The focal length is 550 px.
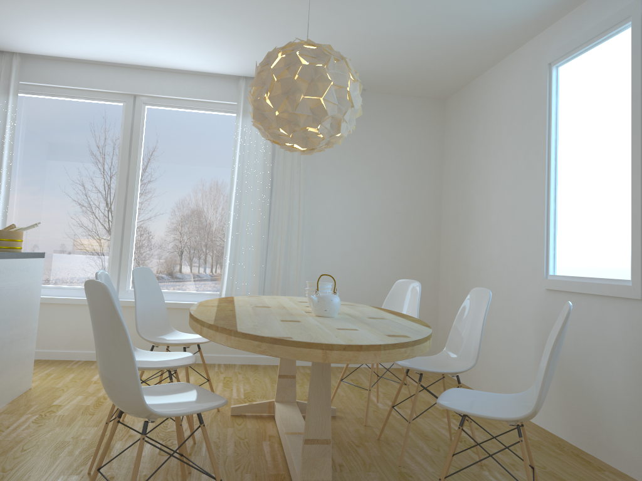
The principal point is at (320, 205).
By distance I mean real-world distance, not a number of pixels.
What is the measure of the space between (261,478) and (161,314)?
1.47 metres

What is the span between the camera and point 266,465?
8.84ft

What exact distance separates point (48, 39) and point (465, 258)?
13.2ft

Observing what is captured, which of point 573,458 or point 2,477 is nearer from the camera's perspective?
point 2,477

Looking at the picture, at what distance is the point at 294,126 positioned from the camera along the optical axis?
2874 millimetres

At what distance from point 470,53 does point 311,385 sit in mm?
3117

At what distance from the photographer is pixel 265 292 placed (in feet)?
16.9

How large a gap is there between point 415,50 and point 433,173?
1.56m

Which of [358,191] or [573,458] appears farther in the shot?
[358,191]

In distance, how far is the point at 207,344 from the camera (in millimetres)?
5114

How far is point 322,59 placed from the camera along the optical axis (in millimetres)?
2854

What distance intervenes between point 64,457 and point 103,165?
3.10 metres

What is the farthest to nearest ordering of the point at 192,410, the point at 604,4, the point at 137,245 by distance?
the point at 137,245
the point at 604,4
the point at 192,410

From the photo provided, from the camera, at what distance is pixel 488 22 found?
383cm

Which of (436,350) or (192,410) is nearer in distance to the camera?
(192,410)

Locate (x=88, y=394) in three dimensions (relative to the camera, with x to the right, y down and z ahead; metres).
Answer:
(-1.60, 1.30, 3.81)

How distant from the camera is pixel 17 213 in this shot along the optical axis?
16.5 ft

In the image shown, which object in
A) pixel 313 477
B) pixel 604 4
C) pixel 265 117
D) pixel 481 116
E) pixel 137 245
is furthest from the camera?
pixel 137 245

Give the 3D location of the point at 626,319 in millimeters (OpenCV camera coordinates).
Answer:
(1608, 602, 2920)

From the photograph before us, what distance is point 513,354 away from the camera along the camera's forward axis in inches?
159

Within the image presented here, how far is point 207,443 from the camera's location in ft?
6.57

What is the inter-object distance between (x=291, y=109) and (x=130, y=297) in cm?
309

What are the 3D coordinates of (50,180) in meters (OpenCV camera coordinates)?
(-2.49, -0.23, 5.10)
